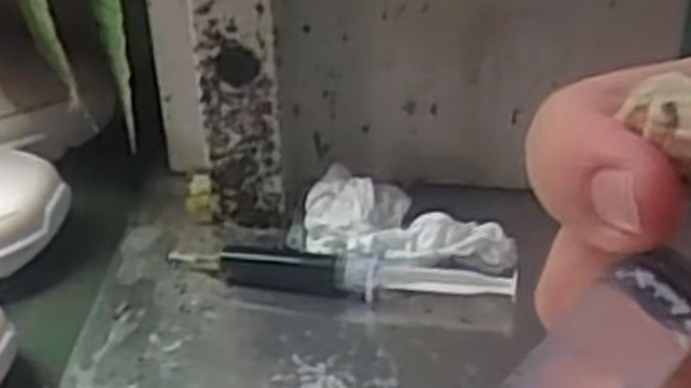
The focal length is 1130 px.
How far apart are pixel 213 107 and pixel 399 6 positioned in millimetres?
101

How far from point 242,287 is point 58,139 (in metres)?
0.172

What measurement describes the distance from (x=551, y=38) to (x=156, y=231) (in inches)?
8.75

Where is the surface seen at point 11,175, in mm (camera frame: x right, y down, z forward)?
(-170, -9, 589)

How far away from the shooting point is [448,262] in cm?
54.1

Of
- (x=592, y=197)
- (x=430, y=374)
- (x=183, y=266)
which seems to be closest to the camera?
(x=592, y=197)

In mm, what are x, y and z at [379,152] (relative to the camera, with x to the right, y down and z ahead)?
(18, -22, 603)

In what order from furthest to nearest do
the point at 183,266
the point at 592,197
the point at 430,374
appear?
the point at 183,266, the point at 430,374, the point at 592,197

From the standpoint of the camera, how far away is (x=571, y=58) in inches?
22.06

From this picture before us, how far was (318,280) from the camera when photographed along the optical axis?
545 millimetres

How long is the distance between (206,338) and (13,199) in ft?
0.437

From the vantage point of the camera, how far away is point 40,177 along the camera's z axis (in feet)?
1.947

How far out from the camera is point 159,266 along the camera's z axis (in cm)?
56.4

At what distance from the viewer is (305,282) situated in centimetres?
54.7

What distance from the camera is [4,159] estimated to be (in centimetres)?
59.1

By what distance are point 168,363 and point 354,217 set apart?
0.115m

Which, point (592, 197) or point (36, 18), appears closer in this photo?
point (592, 197)

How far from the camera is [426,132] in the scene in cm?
59.2

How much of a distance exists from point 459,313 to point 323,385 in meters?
0.077

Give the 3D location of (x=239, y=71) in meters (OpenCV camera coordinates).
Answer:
(-0.050, -0.057, 0.535)

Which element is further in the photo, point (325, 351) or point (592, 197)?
point (325, 351)

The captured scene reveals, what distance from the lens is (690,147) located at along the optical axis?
5.96 inches
